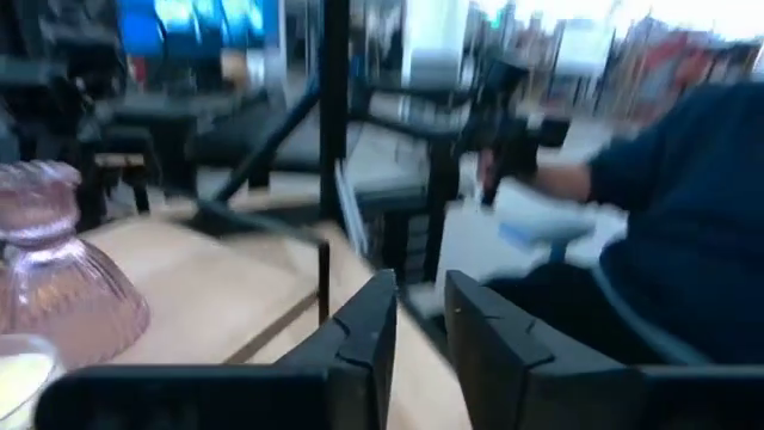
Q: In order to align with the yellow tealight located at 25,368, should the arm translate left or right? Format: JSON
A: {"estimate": "left"}
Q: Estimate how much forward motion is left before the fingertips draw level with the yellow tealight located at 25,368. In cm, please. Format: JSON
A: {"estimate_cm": 1.8}
